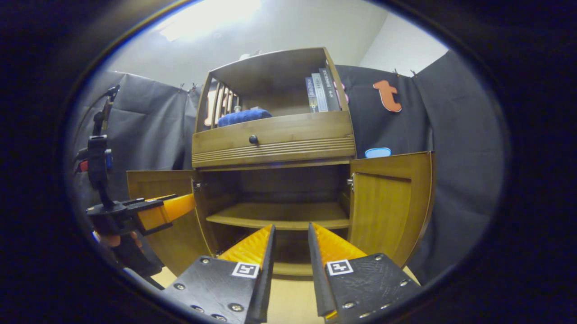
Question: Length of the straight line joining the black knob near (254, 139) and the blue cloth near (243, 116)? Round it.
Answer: Looks like 13 centimeters.

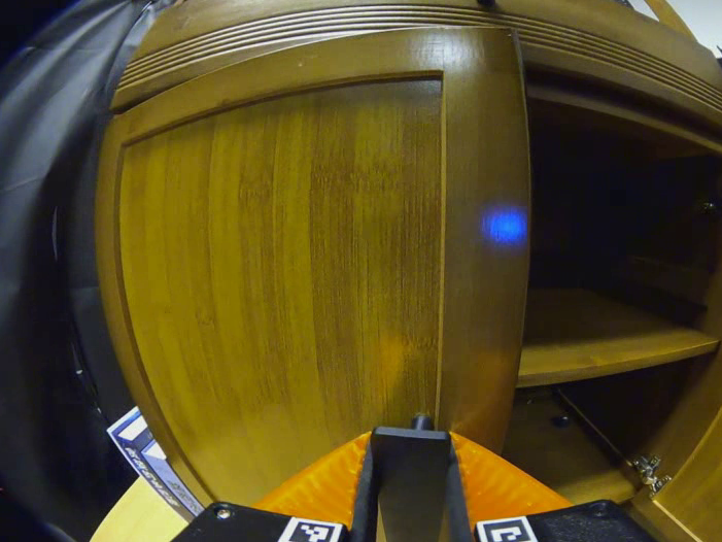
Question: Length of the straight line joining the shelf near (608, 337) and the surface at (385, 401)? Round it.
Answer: Looks like 21 centimeters.

